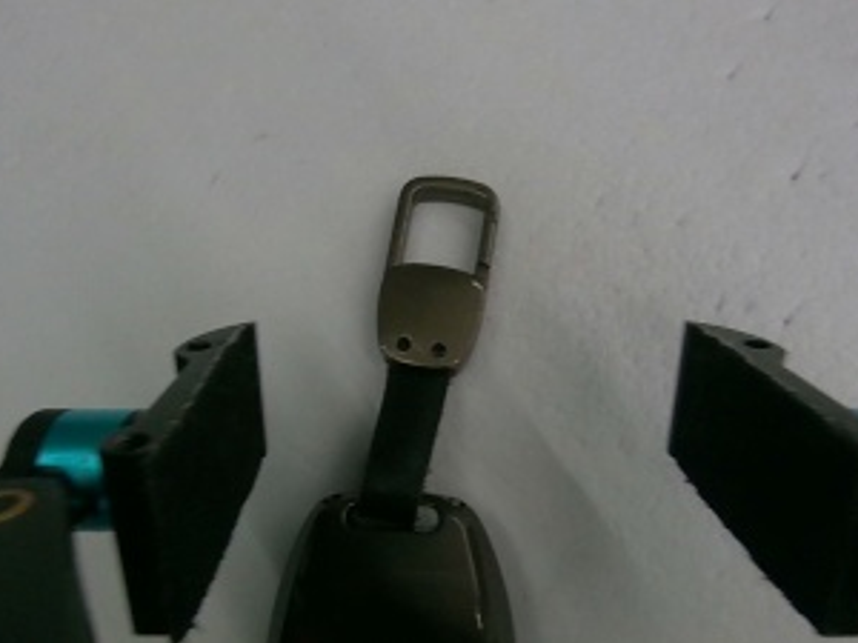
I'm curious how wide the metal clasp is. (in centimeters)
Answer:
2.0 centimetres
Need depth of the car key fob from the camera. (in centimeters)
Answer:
9.9 centimetres
